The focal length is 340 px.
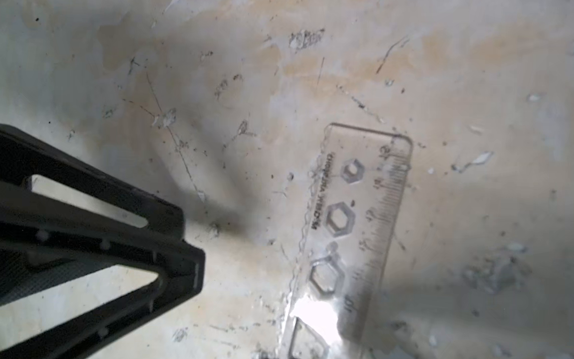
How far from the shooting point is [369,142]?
0.118m

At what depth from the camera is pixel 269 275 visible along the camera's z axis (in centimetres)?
13.3

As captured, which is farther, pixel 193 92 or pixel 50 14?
pixel 50 14

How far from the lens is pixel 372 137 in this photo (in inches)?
4.62

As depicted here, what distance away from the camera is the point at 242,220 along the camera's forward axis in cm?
14.0

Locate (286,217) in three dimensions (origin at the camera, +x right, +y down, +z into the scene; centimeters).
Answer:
(0.0, 1.4, 13.1)

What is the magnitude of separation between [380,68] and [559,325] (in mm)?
87

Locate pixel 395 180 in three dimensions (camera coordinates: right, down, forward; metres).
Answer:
(0.036, 0.000, 0.113)

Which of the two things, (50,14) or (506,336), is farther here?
(50,14)

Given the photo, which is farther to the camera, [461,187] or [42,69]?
[42,69]

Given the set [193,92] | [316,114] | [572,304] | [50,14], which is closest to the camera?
[572,304]

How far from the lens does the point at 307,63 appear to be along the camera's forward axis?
0.131 metres

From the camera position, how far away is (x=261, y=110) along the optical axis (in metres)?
0.139

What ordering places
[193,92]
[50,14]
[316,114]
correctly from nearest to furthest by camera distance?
[316,114] → [193,92] → [50,14]

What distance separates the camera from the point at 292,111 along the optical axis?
0.434 ft

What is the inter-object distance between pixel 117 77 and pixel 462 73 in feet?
0.563

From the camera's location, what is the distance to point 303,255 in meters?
0.126

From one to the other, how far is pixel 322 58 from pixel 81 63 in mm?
162

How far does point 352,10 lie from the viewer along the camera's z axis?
12.3cm

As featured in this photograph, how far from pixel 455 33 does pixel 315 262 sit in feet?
0.277

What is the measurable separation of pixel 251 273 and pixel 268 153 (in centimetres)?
4.7

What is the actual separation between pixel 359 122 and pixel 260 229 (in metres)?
0.055

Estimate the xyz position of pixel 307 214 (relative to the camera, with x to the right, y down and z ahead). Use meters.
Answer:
(0.008, 0.012, 0.127)
